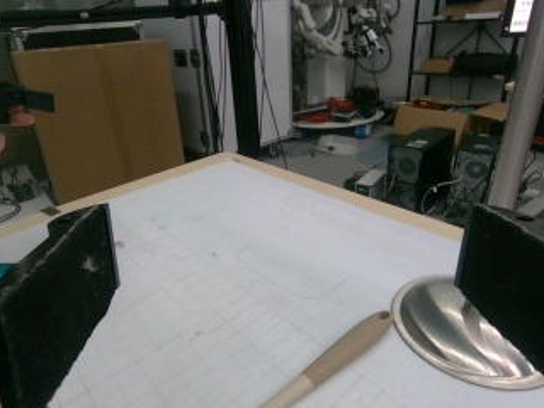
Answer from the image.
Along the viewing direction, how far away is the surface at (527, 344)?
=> 0.07 m
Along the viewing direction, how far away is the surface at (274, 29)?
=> 2.47 m
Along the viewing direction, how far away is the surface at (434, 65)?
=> 2.92 m
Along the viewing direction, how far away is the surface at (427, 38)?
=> 3.12 m
